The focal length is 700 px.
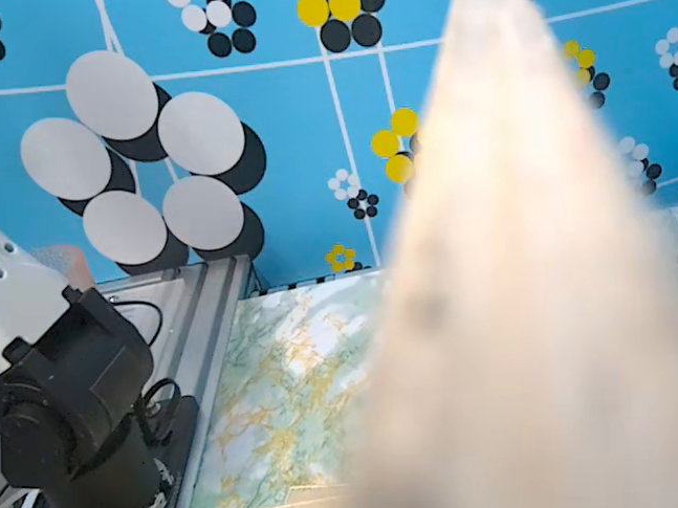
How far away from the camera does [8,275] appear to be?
420 millimetres

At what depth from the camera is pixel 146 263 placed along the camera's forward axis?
76.8 centimetres

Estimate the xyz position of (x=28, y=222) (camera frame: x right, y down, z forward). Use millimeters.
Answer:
(-293, -26, 755)

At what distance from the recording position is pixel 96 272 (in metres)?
0.780

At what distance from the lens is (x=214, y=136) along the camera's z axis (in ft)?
2.291

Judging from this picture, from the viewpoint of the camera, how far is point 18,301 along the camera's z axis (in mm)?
418

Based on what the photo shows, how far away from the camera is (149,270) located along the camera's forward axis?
768 mm

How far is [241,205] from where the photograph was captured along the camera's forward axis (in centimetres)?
73.1

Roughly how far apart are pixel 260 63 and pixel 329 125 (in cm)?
8.0

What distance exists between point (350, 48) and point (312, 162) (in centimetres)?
10.9

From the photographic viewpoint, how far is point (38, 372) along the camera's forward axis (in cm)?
41.0

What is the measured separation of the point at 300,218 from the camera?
0.734 metres

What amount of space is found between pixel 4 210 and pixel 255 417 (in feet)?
1.193

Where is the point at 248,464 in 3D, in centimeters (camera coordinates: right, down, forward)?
(-5.8, 13.9, 50.3)

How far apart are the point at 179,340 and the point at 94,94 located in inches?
8.74

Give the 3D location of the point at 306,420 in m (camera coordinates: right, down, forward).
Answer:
(-0.019, 0.116, 0.523)
